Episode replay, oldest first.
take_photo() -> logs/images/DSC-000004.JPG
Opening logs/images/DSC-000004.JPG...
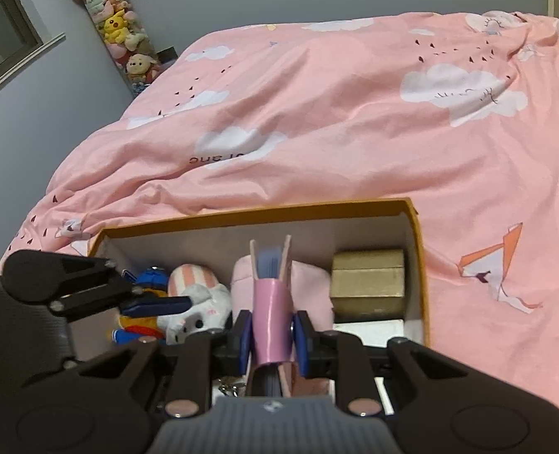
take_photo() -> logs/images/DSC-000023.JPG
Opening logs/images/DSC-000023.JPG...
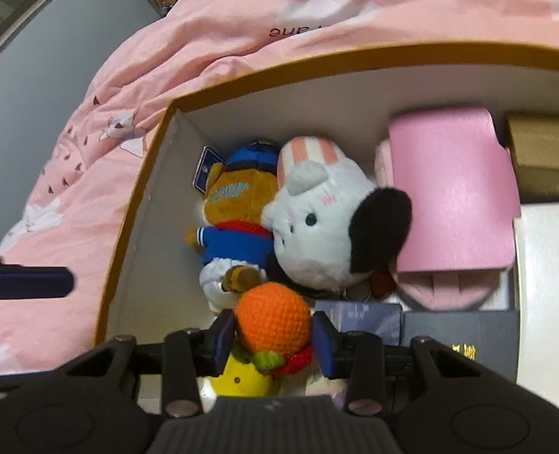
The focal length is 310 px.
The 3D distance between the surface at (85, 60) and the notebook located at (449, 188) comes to 1.727 metres.
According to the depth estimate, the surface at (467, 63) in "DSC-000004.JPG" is 0.434 metres from the camera.
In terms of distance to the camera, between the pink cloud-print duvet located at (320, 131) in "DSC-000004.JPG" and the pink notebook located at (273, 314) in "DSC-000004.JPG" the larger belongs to the pink cloud-print duvet.
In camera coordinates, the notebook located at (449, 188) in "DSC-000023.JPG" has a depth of 0.159 metres.
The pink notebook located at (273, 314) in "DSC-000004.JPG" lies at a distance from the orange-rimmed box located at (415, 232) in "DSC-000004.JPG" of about 0.121 metres.
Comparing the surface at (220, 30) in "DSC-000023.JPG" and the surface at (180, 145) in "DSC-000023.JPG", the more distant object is the surface at (220, 30) in "DSC-000023.JPG".
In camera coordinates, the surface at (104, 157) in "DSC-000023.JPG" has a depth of 0.354 metres.
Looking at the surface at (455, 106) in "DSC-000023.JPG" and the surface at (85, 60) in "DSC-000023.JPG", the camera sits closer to the surface at (455, 106) in "DSC-000023.JPG".
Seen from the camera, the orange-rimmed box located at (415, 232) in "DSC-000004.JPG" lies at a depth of 0.192 metres.
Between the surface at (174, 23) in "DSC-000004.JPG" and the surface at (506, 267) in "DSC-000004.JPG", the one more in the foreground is the surface at (506, 267) in "DSC-000004.JPG".
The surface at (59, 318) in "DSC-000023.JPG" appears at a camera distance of 0.215 metres.
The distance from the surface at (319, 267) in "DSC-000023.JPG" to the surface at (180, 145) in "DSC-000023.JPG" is 0.138 metres.
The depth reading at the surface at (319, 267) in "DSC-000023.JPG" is 0.173 metres.
